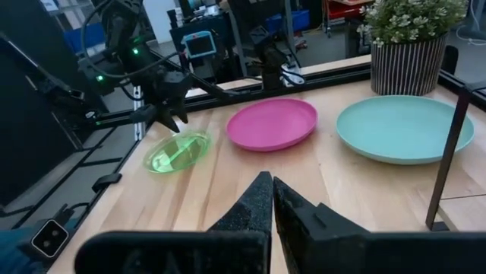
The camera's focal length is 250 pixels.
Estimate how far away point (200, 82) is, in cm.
66.6
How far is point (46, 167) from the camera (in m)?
2.43
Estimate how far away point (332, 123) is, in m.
0.51
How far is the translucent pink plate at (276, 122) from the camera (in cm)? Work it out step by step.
Real size ≈ 19.0 cm
Opposite edges: (227, 136), (317, 113)
Apparent size = sqrt((317 - 227)^2 + (136 - 113)^2) = 93 px
Distance = focal length * real size / apparent size = 250 * 19.0 / 93 = 51.1 cm
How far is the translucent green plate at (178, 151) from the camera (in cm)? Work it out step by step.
Real size ≈ 15.4 cm
Opposite edges: (143, 164), (209, 141)
Apparent size = sqrt((209 - 143)^2 + (164 - 141)^2) = 70 px
Distance = focal length * real size / apparent size = 250 * 15.4 / 70 = 55.0 cm
